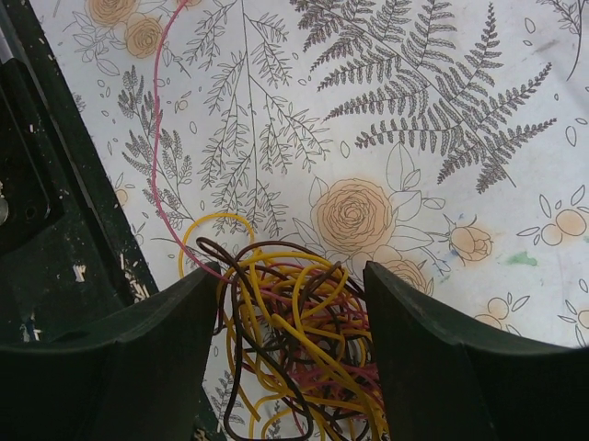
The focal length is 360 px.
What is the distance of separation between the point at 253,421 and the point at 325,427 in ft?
0.128

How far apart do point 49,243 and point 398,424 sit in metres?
0.230

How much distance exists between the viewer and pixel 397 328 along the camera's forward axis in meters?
0.103

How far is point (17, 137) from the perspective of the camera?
23.5 cm

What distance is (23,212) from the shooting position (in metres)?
0.227

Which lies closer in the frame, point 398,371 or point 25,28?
point 398,371

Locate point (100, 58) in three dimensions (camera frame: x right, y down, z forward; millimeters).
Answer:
(-126, -108, 233)

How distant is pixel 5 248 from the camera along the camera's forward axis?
0.229m

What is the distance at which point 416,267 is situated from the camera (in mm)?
175

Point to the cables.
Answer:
(294, 354)

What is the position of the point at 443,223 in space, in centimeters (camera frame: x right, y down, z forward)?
(7.2, 0.0, 17.5)

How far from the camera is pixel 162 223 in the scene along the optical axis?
208 millimetres

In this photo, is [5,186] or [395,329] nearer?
[395,329]

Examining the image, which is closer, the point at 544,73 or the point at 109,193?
the point at 544,73

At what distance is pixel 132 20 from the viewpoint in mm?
232

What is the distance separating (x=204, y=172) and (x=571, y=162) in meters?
0.185

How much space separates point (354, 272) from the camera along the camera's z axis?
0.594ft

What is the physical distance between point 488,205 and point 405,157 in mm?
45
